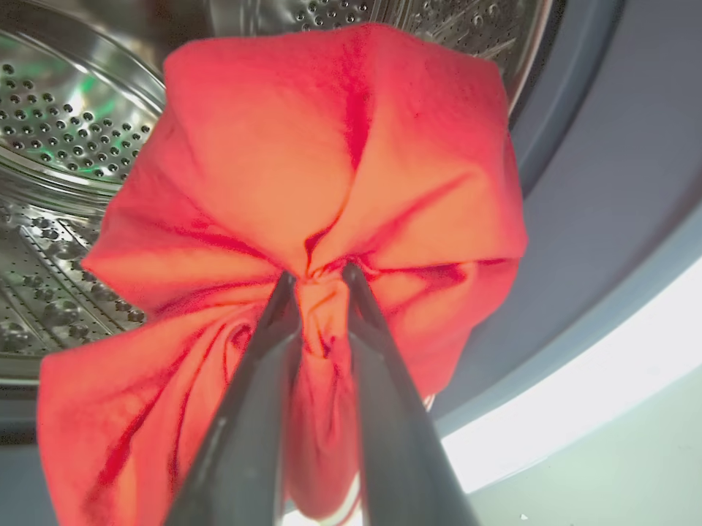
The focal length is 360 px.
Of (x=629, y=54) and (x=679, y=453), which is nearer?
(x=629, y=54)

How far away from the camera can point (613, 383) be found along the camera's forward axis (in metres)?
0.20

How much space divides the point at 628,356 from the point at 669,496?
44.4 cm

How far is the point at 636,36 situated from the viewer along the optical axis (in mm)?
114

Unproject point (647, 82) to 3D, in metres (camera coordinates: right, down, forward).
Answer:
(0.094, -0.057, 0.114)

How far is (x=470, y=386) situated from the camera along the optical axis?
168 mm

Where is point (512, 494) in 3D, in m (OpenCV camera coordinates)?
(0.198, 0.286, 0.454)

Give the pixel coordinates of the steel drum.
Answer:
(9,145)

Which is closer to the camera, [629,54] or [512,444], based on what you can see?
[629,54]

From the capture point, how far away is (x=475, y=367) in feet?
0.56

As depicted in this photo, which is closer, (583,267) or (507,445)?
(583,267)

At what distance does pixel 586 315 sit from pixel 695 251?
0.04 meters

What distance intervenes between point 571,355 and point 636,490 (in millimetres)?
474

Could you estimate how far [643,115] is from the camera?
0.385 ft

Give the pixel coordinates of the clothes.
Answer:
[331, 169]

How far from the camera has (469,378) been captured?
6.72 inches

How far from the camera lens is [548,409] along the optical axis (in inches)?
8.42

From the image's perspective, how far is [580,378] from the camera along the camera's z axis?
18.8 centimetres
